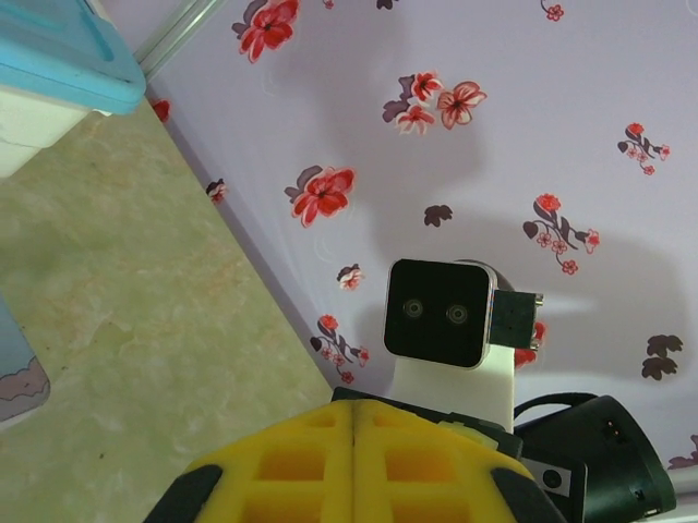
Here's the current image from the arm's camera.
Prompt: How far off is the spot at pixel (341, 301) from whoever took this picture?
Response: about 69.3 centimetres

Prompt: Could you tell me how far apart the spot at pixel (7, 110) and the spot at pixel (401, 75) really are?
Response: about 51.5 centimetres

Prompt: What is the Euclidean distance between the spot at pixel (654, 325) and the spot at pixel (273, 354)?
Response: about 51.6 centimetres

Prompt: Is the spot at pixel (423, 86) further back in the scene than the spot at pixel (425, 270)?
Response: yes

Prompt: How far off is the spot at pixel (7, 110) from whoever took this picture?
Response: about 23.4 centimetres

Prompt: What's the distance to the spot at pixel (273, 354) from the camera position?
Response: about 55.8 centimetres

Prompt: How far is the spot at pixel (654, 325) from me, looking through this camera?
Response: about 57.6 centimetres

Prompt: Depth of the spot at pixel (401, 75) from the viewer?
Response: about 63.1 centimetres

